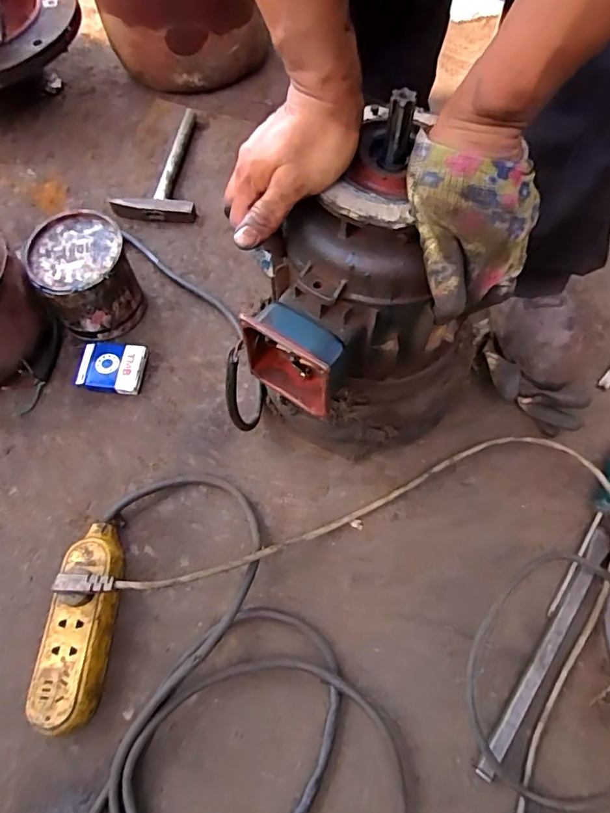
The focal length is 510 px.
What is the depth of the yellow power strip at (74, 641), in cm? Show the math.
Opposite edges: (108, 522), (53, 735)
Physical size ≈ 22.0 cm
Apparent size = √((108 - 53)² + (735 - 522)²) = 220 px
Distance = focal length × physical size / apparent size = 510 × 22.0 / 220 = 51.0 cm
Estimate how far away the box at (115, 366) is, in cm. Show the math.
Opposite edges: (77, 368), (145, 368)
Physical size ≈ 8.9 cm
Apparent size = 145 - 77 = 68 px
Distance = focal length × physical size / apparent size = 510 × 8.9 / 68 = 66.8 cm
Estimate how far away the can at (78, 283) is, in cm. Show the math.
Opposite edges: (61, 213), (108, 340)
Physical size ≈ 18.2 cm
Apparent size = √((108 - 61)² + (340 - 213)²) = 135 px
Distance = focal length × physical size / apparent size = 510 × 18.2 / 135 = 68.8 cm
